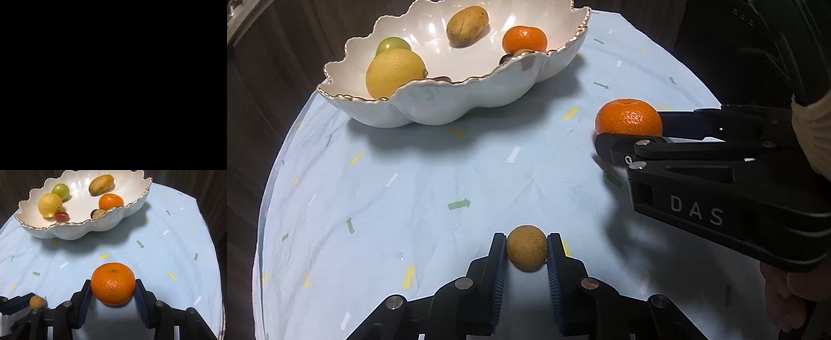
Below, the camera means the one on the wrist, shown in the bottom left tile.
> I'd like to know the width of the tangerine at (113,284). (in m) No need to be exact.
0.04
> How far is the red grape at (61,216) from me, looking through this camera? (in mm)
194
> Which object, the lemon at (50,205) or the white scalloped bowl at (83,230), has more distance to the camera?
lemon
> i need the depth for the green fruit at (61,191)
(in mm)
225
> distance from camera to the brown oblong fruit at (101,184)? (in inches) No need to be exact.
9
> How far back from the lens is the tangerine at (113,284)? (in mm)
99
